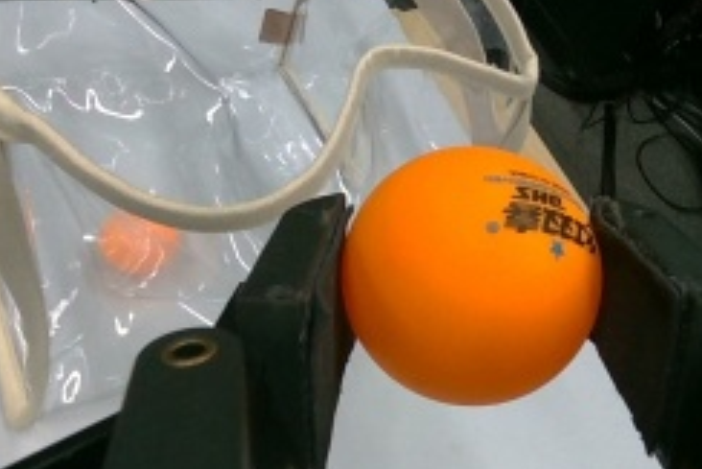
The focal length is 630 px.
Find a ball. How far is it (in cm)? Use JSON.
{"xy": [136, 248], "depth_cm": 35.1}
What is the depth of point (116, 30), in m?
0.420
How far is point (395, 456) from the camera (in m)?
0.347
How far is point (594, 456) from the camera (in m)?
0.394
